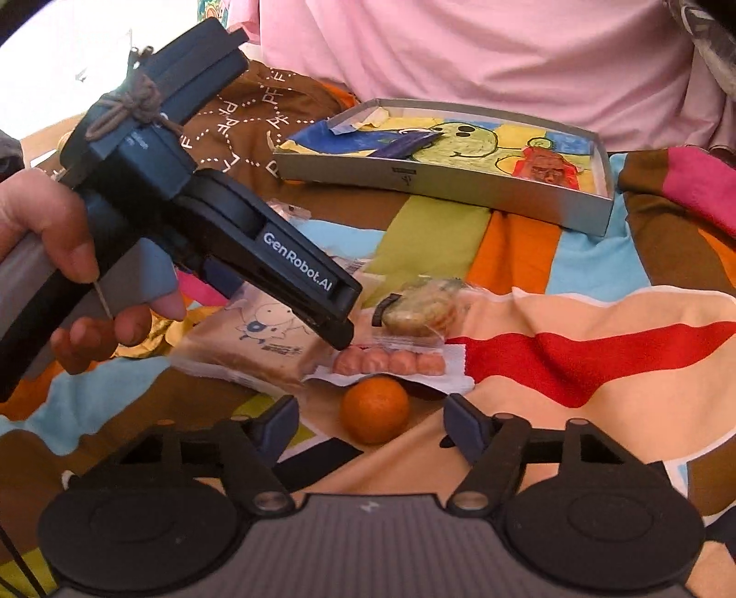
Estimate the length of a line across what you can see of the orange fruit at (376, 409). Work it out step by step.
Actual span ≈ 3.5 cm
Endpoints: (347, 430), (405, 390)
Span in pixels = √((405 − 347)² + (430 − 390)²) = 70 px
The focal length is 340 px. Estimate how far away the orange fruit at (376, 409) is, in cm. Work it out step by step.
Depth = focal length × actual span / span in pixels = 340 × 3.5 / 70 = 17.0 cm
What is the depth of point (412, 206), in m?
0.290
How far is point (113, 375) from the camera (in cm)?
18.9
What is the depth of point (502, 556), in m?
0.041
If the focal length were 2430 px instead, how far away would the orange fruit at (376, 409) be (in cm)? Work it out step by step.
Depth = focal length × actual span / span in pixels = 2430 × 3.5 / 70 = 121.5 cm
